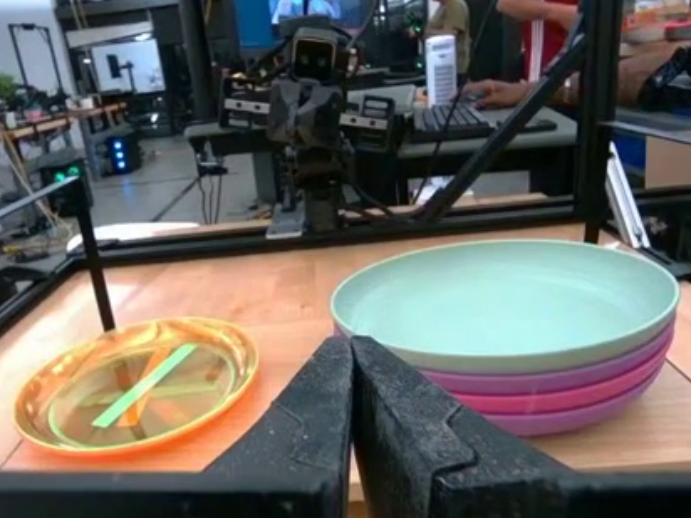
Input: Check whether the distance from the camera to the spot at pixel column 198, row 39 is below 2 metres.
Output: Yes
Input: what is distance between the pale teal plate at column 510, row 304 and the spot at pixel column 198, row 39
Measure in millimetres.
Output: approx 872 millimetres
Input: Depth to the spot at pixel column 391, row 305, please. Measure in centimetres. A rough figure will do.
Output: It's roughly 40 centimetres from the lens.
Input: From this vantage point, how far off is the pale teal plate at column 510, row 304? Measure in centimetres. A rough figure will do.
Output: 39 centimetres, roughly.
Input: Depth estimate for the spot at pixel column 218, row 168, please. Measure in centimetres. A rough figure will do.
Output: Somewhere near 117 centimetres.
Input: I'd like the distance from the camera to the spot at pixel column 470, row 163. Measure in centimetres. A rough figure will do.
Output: I'd say 75 centimetres.
